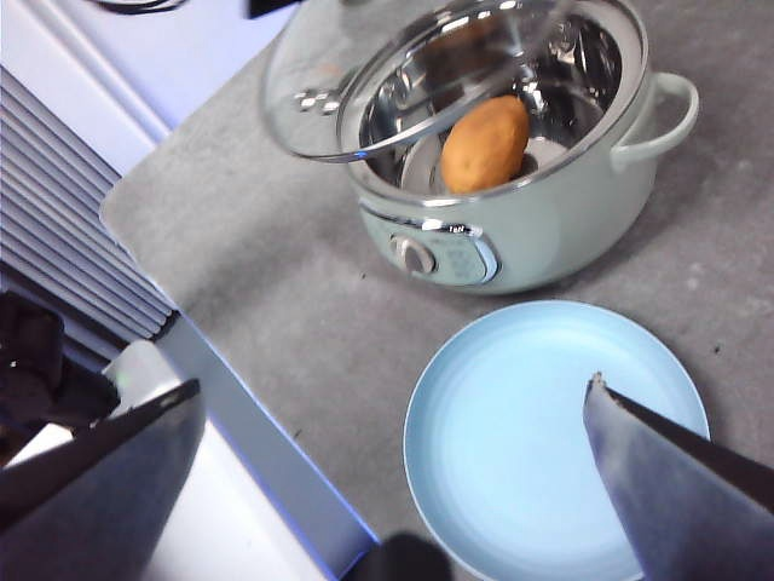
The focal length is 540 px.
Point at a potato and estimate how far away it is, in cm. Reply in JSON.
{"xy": [485, 144], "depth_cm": 42.3}
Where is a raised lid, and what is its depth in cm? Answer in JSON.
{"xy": [399, 78], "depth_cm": 49.0}
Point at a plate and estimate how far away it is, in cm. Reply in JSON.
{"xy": [554, 437], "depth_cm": 38.4}
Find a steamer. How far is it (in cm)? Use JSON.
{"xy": [532, 182], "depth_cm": 34.5}
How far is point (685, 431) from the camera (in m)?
0.105
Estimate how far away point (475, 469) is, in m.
0.394
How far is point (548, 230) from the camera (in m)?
0.378
